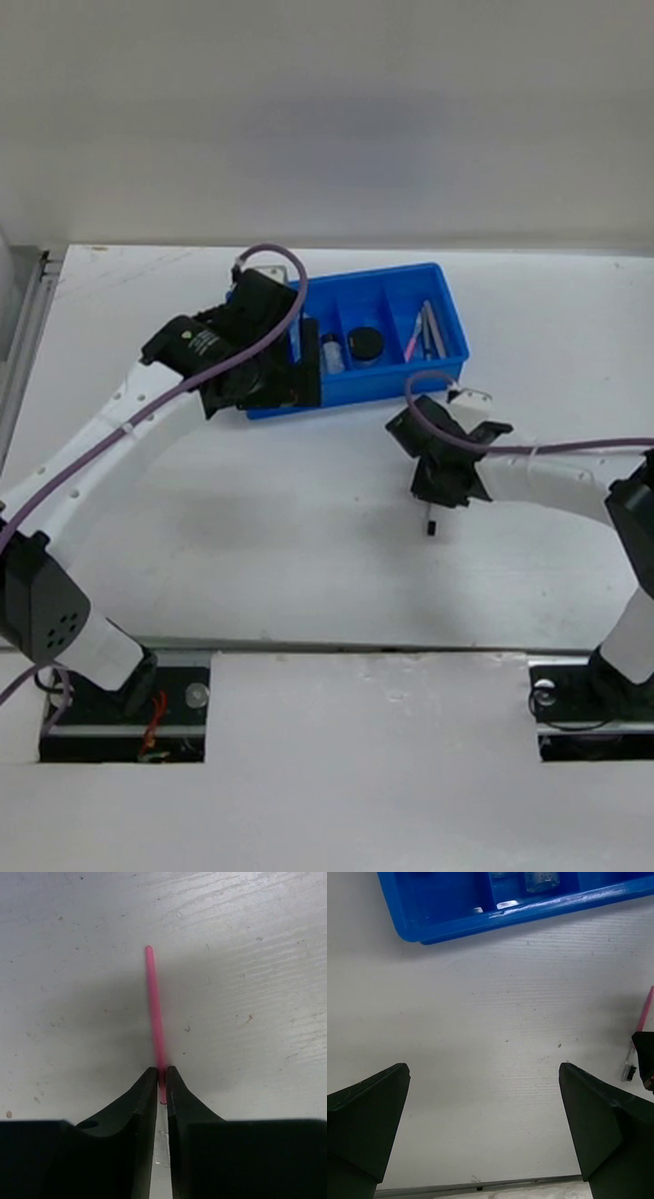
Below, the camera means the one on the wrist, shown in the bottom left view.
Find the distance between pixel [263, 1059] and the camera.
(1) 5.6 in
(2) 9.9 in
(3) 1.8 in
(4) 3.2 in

1

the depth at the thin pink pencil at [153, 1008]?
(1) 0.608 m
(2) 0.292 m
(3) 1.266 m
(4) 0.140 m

4

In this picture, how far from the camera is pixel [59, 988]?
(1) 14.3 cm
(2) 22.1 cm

1

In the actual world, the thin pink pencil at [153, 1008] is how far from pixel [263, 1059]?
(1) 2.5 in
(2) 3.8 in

1

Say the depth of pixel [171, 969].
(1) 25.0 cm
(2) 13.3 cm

2

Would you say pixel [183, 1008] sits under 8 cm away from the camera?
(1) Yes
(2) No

2

